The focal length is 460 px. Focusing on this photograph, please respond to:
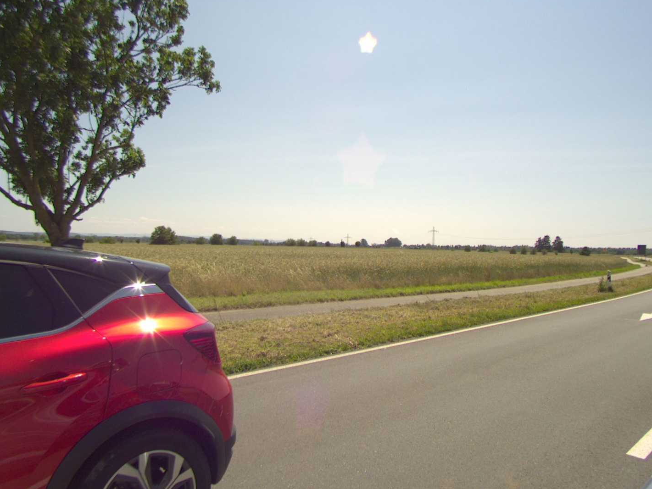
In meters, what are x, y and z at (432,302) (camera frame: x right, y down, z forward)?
(3.45, 1.84, 14.99)

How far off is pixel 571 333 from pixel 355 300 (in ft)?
28.0

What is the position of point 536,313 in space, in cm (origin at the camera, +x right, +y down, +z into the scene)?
(570, 180, 1265)

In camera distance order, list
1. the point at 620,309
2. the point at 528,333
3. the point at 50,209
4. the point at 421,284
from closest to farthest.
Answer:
the point at 528,333 → the point at 50,209 → the point at 620,309 → the point at 421,284

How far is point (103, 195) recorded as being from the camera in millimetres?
12849

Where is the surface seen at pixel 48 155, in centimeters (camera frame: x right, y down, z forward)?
(-696, -215, 1111)

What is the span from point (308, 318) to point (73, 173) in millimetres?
7682

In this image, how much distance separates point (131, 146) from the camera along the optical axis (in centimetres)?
1333

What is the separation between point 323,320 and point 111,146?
7.59 m

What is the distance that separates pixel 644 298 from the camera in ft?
57.8

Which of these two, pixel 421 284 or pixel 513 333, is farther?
pixel 421 284

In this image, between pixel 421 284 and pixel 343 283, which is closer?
pixel 343 283

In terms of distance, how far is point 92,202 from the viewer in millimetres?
12625

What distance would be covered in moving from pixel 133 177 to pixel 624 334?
13067mm

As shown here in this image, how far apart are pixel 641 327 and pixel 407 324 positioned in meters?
5.06

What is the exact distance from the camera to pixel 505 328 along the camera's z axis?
32.2 ft

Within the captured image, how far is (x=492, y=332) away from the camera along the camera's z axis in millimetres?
9357

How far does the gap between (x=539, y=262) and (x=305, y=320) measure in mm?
29348

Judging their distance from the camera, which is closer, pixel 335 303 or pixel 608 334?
pixel 608 334

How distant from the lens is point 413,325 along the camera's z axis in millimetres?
9883

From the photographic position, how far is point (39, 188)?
11420 millimetres

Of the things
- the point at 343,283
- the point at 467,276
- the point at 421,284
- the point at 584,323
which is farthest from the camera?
the point at 467,276

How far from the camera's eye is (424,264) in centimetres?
2488
